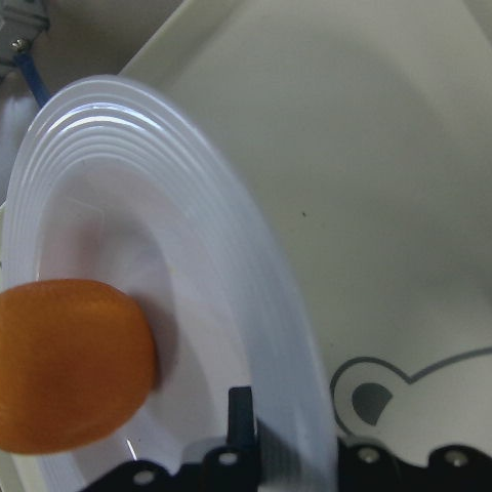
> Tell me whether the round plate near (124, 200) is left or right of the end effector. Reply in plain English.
It's left for the round plate near (124, 200).
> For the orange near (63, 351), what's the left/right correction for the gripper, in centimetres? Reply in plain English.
About 7.9 centimetres left, I think.
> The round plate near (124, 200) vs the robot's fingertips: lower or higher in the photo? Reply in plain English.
The round plate near (124, 200) is higher in the photo.
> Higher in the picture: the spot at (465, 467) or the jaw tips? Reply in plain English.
The jaw tips are higher in the picture.
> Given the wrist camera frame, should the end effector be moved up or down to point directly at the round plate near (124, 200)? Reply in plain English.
Up in the wrist-cam view.
